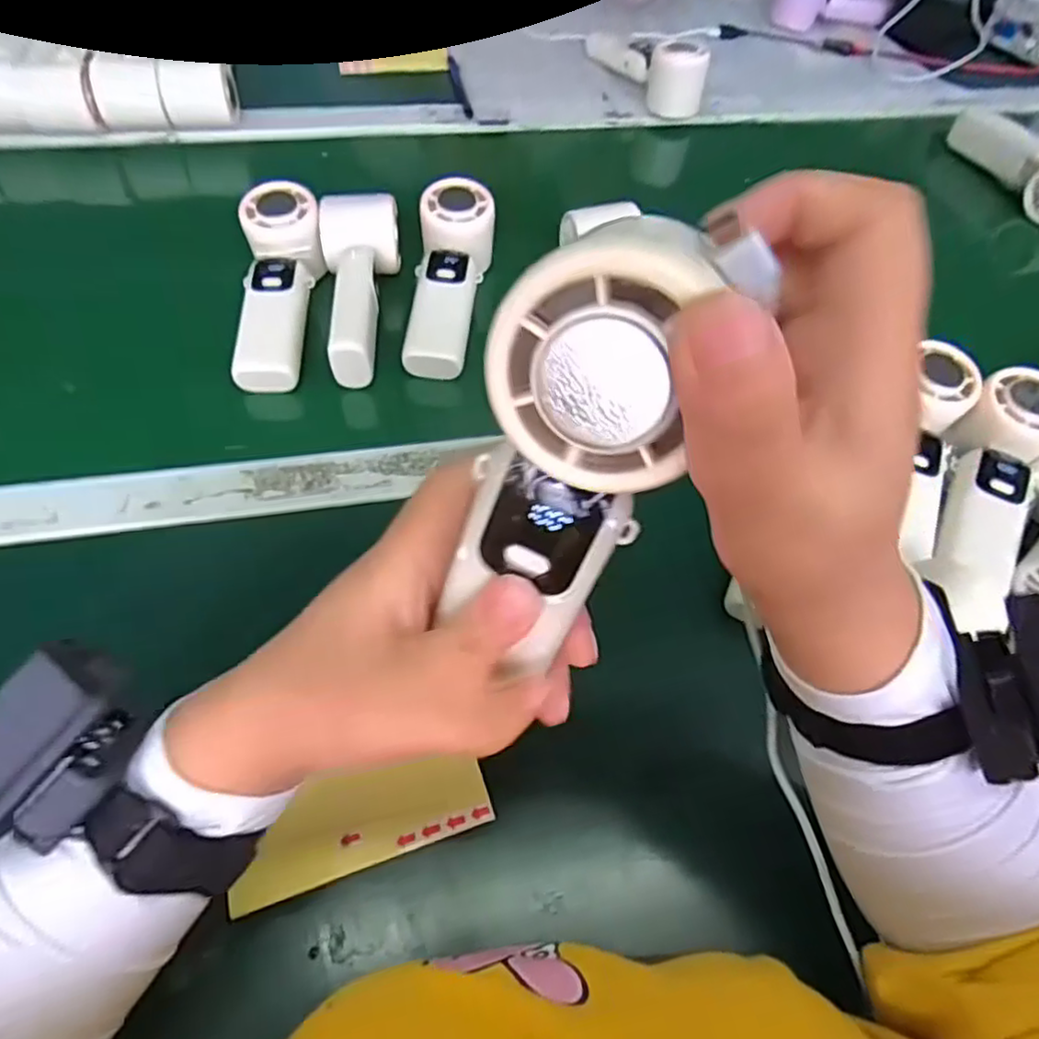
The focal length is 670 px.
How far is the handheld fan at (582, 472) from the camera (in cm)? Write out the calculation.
Edges: (628, 217), (535, 672)
True span ≈ 12.1 cm
Span in the image = √((628 − 535)² + (672 − 217)²) = 464 px
Depth = focal length × true span ÷ span in the image = 670 × 12.1 ÷ 464 = 17.5 cm
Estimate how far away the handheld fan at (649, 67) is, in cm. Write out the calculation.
Edges: (585, 49), (710, 59)
True span ≈ 13.3 cm
Span in the image = √((710 − 585)² + (59 − 49)²) = 125 px
Depth = focal length × true span ÷ span in the image = 670 × 13.3 ÷ 125 = 71.3 cm
